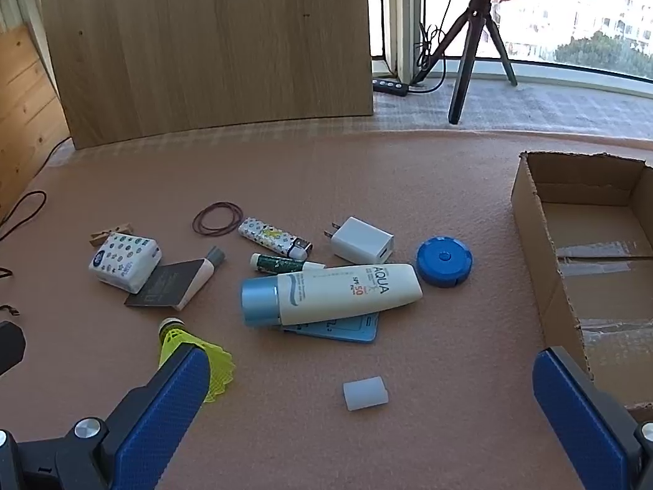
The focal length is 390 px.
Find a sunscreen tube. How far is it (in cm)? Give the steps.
Position in the image: (324, 294)
Opposite edges: (241, 306), (417, 280)
Apparent span = √((417 - 241)² + (306 - 280)²) = 178 px
Actual span ≈ 14.2 cm
Distance from the camera = focal length · actual span / apparent span = 390 · 14.2 / 178 = 31.1 cm
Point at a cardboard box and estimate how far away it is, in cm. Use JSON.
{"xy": [629, 288], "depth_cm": 30.7}
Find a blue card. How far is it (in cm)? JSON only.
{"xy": [359, 328], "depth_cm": 30.1}
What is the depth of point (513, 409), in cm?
25.1
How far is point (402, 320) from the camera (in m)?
0.310
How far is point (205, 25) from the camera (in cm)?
44.3
